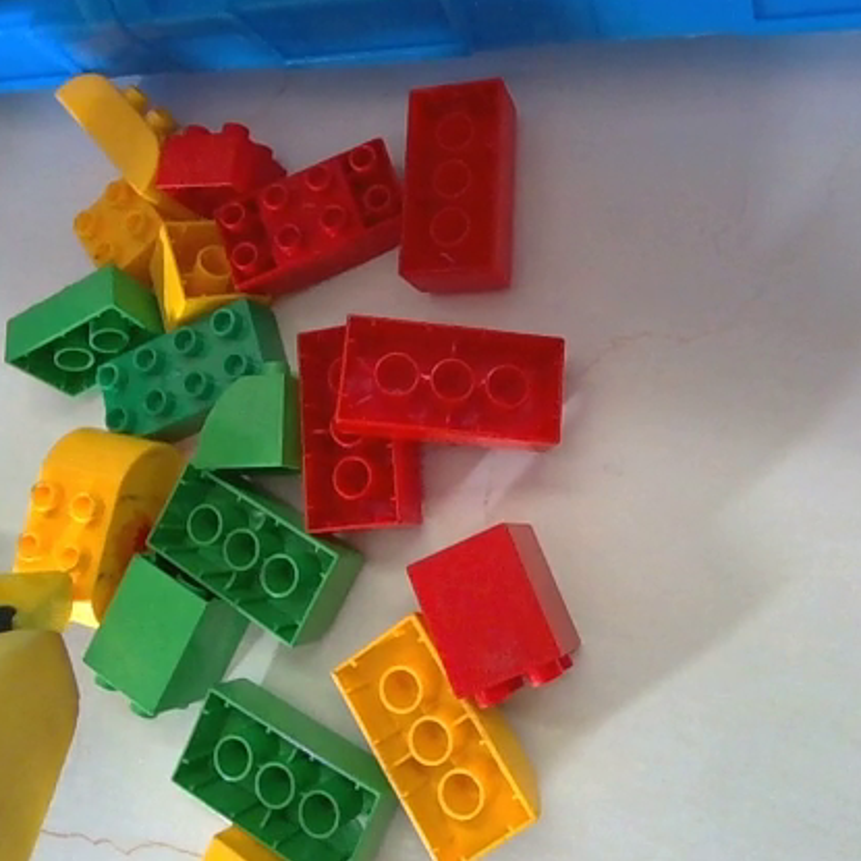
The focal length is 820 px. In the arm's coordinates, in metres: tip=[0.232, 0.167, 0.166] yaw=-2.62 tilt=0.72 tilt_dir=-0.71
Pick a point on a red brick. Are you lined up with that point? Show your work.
Red brick: pixel (492, 613)
Going straight down, the gripper lands at: (626, 603)
Error right in the picture ≈ -0.033 m
Error up in the picture ≈ -0.001 m
Picture right, in the arm's axes = (cos(yaw), sin(yaw)) = (cos(-2.62), sin(-2.62)) = (-0.867, -0.498)
Picture up, in the arm's axes = (-sin(yaw), cos(yaw)) = (0.498, -0.867)
Move = error right * picture right + error up * picture up = -0.033 * (-0.867, -0.498) + (-0.001) * (0.498, -0.867) = (0.028, 0.017) m
New position = tip + move = (0.232, 0.167) + (0.028, 0.017) = (0.260, 0.184) m
Length of the move = sqrt(0.028^2 + 0.017^2) = 0.033 m
Lined up (within 0.02 m)? 0.033 >= 0.02, so no
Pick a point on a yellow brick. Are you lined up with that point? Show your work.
Yellow brick: pixel (432, 741)
Going straight down, the gripper lands at: (626, 603)
Error right in the picture ≈ -0.054 m
Error up in the picture ≈ -0.038 m
Picture right, in the arm's axes = (cos(yaw), sin(yaw)) = (cos(-2.62), sin(-2.62)) = (-0.867, -0.498)
Picture up, in the arm's axes = (-sin(yaw), cos(yaw)) = (0.498, -0.867)
Move = error right * picture right + error up * picture up = -0.054 * (-0.867, -0.498) + (-0.038) * (0.498, -0.867) = (0.028, 0.060) m
New position = tip + move = (0.232, 0.167) + (0.028, 0.060) = (0.260, 0.227) m
Length of the move = sqrt(0.028^2 + 0.060^2) = 0.066 m
Lined up (within 0.02 m)? 0.066 >= 0.02, so no
